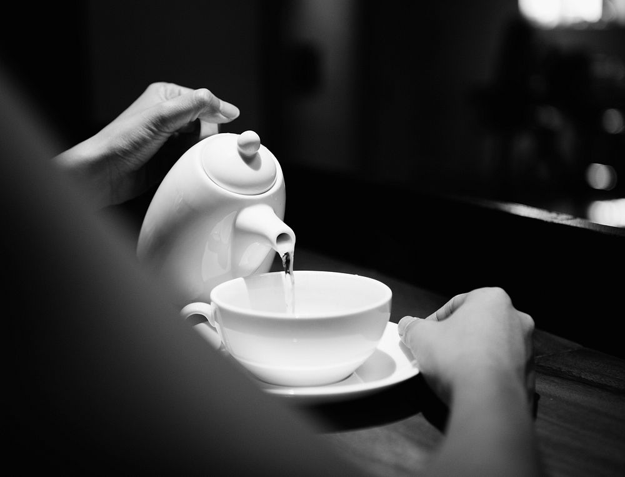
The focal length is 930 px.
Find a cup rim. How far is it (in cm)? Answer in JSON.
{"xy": [302, 315], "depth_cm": 53.7}
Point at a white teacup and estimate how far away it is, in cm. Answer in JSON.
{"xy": [305, 332], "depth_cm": 48.6}
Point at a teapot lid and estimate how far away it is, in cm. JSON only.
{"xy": [239, 162], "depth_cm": 58.1}
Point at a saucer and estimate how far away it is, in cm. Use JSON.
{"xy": [360, 380], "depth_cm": 52.9}
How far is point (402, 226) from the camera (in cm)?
83.9
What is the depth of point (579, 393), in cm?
53.4
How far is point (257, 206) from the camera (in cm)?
58.0
